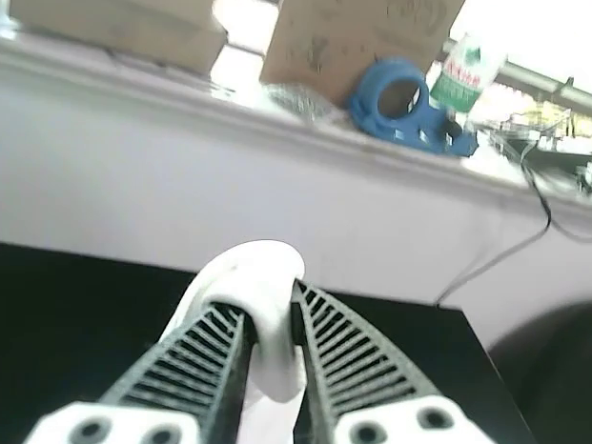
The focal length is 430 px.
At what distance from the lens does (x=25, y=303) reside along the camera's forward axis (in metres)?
0.488

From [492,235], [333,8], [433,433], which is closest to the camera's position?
[433,433]

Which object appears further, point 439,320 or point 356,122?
point 439,320

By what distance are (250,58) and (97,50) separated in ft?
0.604

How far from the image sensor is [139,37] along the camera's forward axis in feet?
1.303

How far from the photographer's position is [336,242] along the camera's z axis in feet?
1.910

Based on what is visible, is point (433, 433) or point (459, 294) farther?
point (459, 294)

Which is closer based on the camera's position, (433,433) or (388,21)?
(433,433)

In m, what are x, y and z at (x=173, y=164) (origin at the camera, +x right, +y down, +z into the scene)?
(-0.136, -0.064, 0.484)

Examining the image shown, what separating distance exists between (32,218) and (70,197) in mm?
58

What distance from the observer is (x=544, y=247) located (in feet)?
1.988

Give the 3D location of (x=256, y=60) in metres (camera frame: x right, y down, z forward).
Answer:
(-0.048, -0.199, 0.532)

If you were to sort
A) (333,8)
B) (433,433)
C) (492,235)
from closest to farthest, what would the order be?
(433,433) → (333,8) → (492,235)

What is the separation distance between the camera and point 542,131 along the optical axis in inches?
23.17

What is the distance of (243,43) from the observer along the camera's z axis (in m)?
0.528

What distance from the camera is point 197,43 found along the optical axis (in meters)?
0.408

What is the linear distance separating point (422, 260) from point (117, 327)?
40.8 cm

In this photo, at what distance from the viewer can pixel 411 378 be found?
88 millimetres

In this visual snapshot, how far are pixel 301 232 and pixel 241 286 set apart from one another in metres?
0.443

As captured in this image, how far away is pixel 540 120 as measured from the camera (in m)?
0.616

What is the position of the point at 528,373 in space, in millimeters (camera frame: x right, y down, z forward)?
(385, 252, 703)

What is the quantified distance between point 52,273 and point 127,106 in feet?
0.781

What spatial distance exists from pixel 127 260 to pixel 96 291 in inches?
2.24
